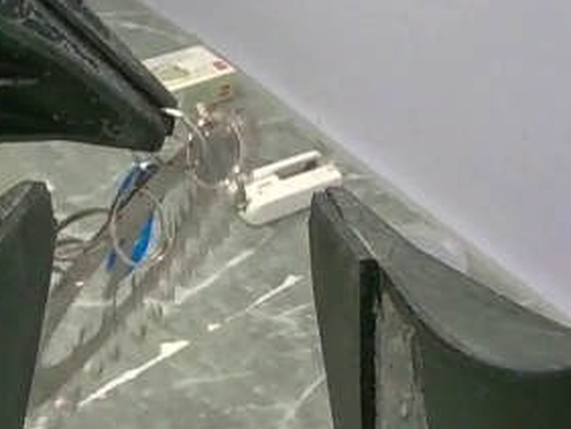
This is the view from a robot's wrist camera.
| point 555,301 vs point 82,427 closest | Point 82,427. |
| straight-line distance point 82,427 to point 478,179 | 41 centimetres. |
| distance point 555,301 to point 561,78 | 20 centimetres. |
